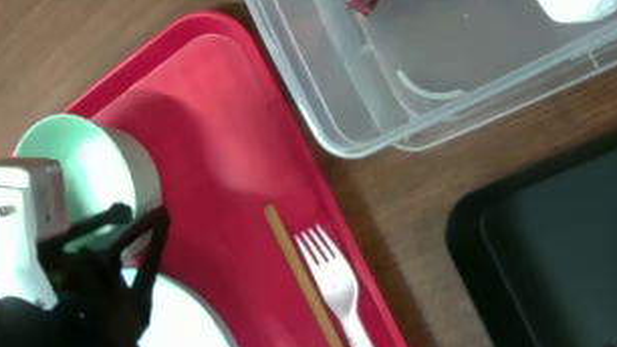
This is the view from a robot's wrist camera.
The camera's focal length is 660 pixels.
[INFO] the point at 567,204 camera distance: 0.349 metres.
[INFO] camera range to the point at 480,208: 0.368 metres.
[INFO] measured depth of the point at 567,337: 0.355 metres.
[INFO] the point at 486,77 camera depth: 0.361 metres.
